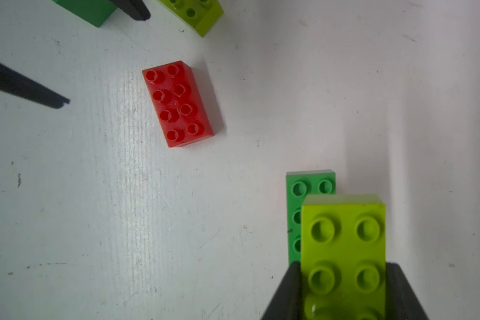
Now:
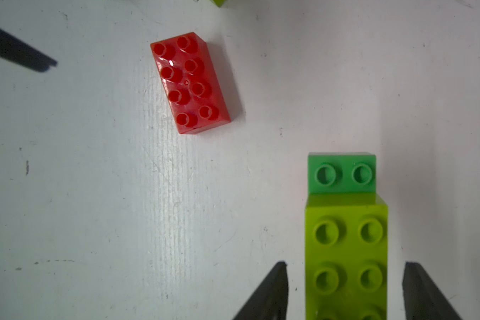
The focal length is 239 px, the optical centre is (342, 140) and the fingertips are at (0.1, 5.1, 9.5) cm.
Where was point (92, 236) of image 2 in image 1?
[83, 240]
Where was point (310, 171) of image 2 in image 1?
[287, 185]
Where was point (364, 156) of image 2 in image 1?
[327, 173]
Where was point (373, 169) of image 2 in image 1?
[333, 183]
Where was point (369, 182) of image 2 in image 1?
[330, 192]
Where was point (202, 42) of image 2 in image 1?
[188, 69]
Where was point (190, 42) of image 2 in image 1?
[178, 69]
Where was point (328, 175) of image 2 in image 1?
[301, 188]
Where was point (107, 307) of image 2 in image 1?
[98, 303]
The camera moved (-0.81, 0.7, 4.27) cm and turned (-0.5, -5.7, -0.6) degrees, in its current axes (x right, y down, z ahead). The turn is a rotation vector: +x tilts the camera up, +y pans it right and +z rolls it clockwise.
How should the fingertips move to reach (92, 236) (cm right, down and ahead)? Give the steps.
In image 1: (83, 240)
Lens distortion: small
With the camera's turn undone = (83, 240) rotated by (0.5, 5.7, 0.6) degrees = (130, 226)
Parallax in x = 130 - 92 = 38 px
Pixels from centre = 130 - 342 = -212 px
Depth = (focal length · move right - pixels from centre · move ahead) / parallax = (239 · (-0.81) - (-212) · 4.27) / 38 = (-193.59 - (-905.24)) / 38 = 711.65 / 38 = 18.7 cm
Right of the camera ≈ -19.7 cm
Down from the camera ≈ 7.0 cm
From the fingertips = (right, down, depth) - fingertips = (-19.7, 7.0, 18.7) - (0.1, 5.1, 9.5) = (-19.8, 1.9, 9.2) cm
Is that point where the fingertips would close? no
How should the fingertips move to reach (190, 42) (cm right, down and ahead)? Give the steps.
In image 1: (178, 69)
Lens distortion: small
With the camera's turn undone = (178, 69) rotated by (0.5, 5.7, 0.6) degrees = (211, 70)
Parallax in y = 70 - 42 = 28 px
Pixels from centre = 70 - 140 = -70 px
Depth = (focal length · move down - pixels from centre · move ahead) / parallax = (239 · 0.7 - (-70) · 4.27) / 28 = (167.3 - (-298.9)) / 28 = 466.2 / 28 = 16.6 cm
Right of the camera ≈ -10.6 cm
Down from the camera ≈ -6.4 cm
From the fingertips = (right, down, depth) - fingertips = (-10.6, -6.4, 16.6) - (0.1, 5.1, 9.5) = (-10.7, -11.5, 7.1) cm
Is that point where the fingertips would close? no
